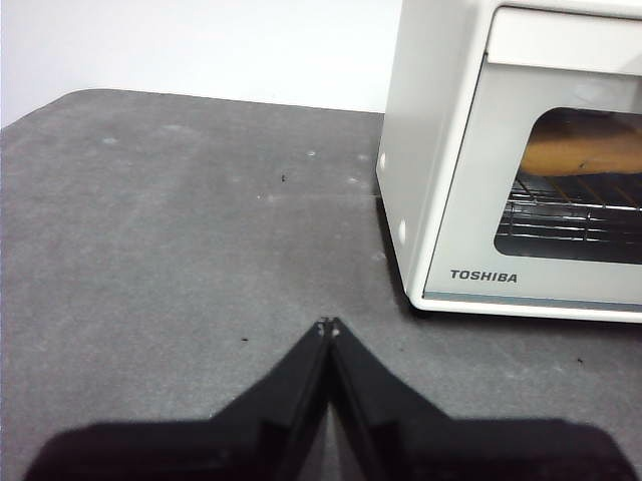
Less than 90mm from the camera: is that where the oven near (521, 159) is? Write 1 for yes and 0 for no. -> 0
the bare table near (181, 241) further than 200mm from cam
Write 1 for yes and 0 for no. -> 1
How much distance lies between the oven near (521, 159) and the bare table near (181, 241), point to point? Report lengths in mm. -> 264mm
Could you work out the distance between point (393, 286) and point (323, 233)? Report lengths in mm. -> 88mm
